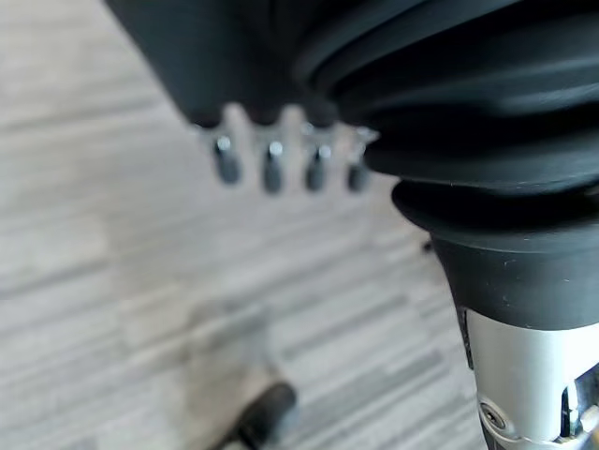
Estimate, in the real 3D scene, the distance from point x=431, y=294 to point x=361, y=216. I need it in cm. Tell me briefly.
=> Looks like 24.2 cm.
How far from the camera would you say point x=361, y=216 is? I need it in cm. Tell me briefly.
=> Its depth is about 70.4 cm.
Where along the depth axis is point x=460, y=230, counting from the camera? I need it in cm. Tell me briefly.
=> Point x=460, y=230 sits about 8.2 cm away.
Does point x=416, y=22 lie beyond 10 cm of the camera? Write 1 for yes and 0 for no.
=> 0
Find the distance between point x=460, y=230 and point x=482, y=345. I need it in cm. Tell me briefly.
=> The distance is about 5.9 cm.
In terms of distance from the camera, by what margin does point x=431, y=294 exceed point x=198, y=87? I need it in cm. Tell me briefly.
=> Point x=431, y=294 is 56.8 cm farther back.
